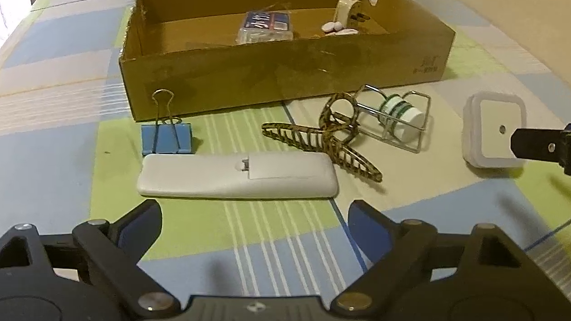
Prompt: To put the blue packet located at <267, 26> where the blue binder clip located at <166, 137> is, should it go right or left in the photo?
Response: left

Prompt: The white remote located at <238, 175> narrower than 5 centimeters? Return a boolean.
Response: True

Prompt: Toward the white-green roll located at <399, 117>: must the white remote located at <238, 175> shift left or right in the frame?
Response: right

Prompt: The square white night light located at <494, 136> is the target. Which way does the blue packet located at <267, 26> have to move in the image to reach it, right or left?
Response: right

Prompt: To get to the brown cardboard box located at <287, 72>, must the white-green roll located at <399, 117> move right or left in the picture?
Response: left

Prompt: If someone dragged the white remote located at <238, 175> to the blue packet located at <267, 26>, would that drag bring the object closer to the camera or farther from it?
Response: farther

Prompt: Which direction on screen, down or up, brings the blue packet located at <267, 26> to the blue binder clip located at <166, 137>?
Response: down

